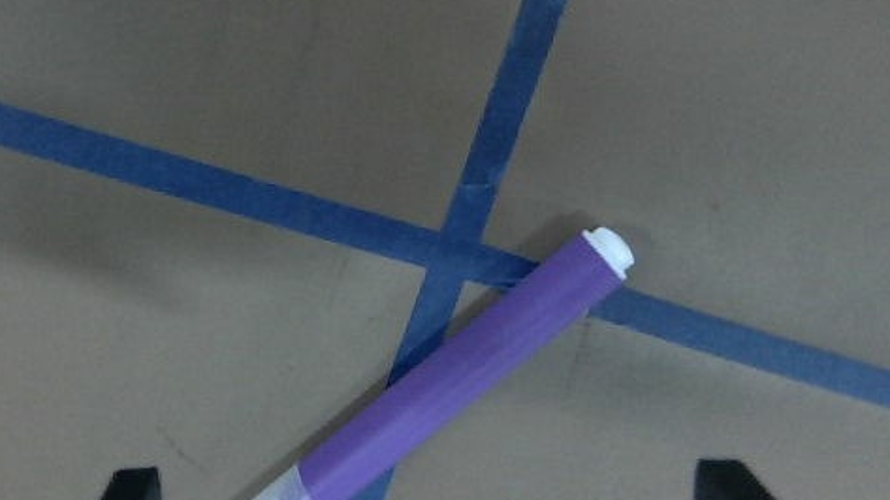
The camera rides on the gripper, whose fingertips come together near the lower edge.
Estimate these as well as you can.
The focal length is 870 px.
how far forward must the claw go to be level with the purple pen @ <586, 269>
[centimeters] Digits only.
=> 4.5
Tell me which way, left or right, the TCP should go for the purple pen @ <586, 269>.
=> right
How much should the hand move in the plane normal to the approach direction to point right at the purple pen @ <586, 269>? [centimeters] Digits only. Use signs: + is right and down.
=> (4.1, -3.0)
